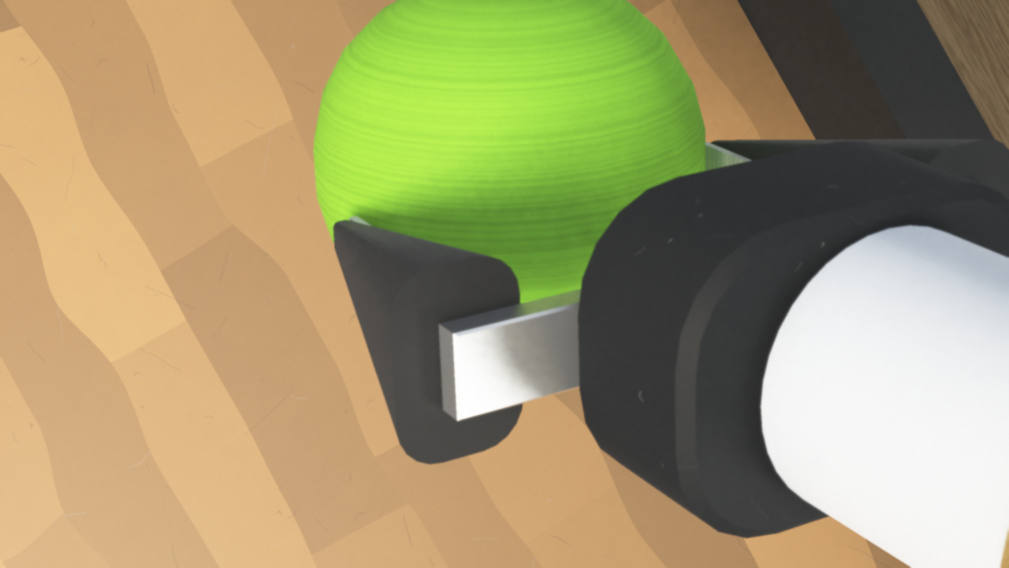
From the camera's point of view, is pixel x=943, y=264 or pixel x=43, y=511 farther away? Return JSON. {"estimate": "pixel x=43, y=511"}
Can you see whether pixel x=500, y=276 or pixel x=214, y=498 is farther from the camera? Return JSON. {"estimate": "pixel x=214, y=498"}
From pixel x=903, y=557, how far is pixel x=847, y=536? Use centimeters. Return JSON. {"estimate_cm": 34.7}
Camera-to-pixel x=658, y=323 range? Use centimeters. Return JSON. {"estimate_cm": 29.4}
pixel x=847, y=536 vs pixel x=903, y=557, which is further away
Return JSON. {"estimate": "pixel x=847, y=536"}
